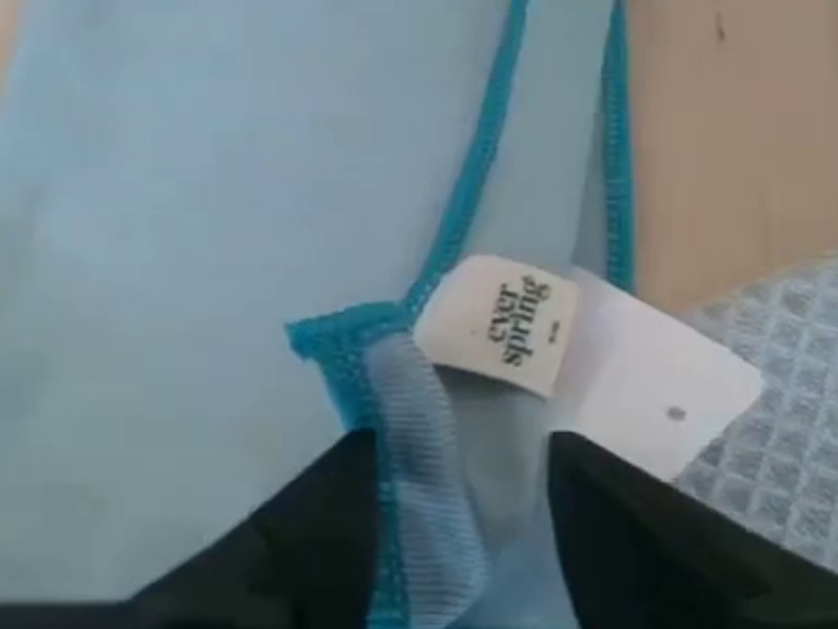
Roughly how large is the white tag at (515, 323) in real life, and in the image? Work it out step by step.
Actual span ≈ 2.8 cm
Opposite edges: (429, 298), (566, 339)
Span in the image = √((566 - 429)² + (339 - 298)²) = 143 px
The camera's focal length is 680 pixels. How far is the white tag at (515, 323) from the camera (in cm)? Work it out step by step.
Depth = focal length × actual span / span in the image = 680 × 2.8 / 143 = 13.3 cm
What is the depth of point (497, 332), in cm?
13.3
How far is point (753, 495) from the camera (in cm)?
13.1
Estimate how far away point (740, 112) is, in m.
0.16
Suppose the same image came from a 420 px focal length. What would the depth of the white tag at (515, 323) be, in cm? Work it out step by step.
Depth = focal length × actual span / span in the image = 420 × 2.8 / 143 = 8.2 cm
